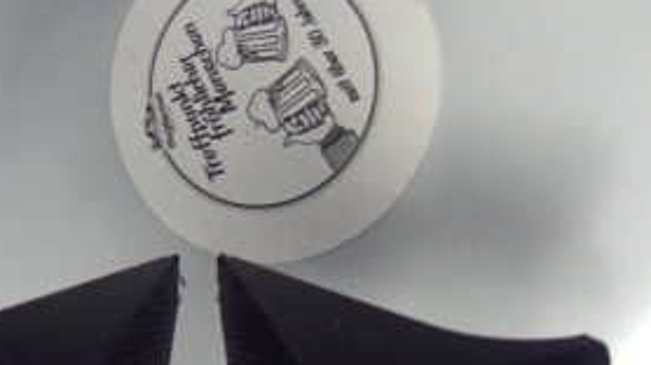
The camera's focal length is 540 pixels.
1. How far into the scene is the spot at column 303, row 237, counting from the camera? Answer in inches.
Around 5.7 inches.
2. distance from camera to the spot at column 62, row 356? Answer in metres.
Around 0.060 metres.
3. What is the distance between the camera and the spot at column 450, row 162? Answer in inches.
Maybe 5.2 inches.
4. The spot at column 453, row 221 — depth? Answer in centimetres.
Roughly 13.4 centimetres.
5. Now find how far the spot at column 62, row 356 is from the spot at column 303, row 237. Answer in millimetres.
Close to 89 millimetres.
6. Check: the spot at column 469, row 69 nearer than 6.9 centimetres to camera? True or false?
false
